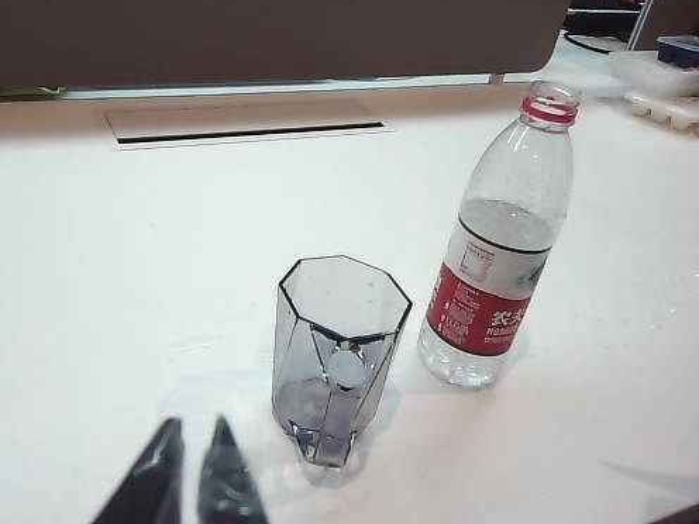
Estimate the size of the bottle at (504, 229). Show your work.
True size ~ 22.6 cm
Edge pixels: (442, 378), (564, 87)
Size in pixels = sqrt((564 - 442)**2 + (378 - 87)**2) = 316 px
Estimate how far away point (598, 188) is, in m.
0.796
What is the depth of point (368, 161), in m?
0.792
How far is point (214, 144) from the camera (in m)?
0.783
